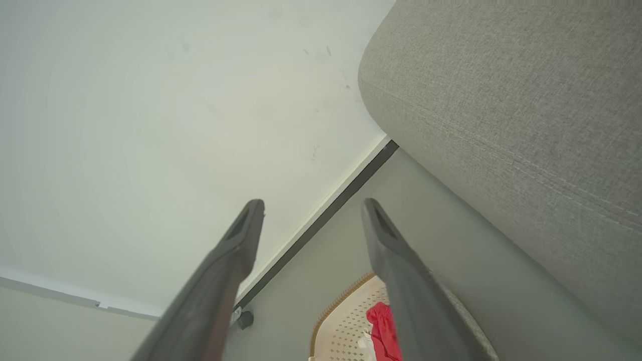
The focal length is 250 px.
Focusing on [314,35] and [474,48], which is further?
[314,35]

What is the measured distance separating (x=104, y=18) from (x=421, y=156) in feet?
2.086

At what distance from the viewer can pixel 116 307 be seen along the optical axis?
34.45 inches

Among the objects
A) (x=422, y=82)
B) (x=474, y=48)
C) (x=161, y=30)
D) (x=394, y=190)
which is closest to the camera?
(x=474, y=48)

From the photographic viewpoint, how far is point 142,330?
0.860 metres

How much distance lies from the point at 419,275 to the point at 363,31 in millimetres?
622

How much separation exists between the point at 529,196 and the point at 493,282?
12.79 inches

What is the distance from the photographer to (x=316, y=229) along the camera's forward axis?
34.37 inches

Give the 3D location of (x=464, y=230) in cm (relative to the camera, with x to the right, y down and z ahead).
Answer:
(29.8, 6.3, 50.1)

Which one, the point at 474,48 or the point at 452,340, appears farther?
the point at 474,48

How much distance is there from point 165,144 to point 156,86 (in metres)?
0.138

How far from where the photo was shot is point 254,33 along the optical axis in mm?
507

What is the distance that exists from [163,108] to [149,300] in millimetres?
779

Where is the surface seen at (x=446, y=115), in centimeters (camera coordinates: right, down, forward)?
(12.5, -8.4, 24.1)

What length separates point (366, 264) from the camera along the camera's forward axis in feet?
2.173

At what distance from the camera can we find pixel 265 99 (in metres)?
0.590

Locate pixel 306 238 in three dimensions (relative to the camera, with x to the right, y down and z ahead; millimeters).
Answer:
(-54, 141, 891)

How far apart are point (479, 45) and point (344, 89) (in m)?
0.428

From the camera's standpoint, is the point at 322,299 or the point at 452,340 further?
the point at 322,299

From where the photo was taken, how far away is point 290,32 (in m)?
0.518

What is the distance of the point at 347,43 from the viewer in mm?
550

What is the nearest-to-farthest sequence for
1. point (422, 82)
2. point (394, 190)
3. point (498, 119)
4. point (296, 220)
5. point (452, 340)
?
point (452, 340) → point (498, 119) → point (422, 82) → point (394, 190) → point (296, 220)

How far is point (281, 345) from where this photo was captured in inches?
31.12
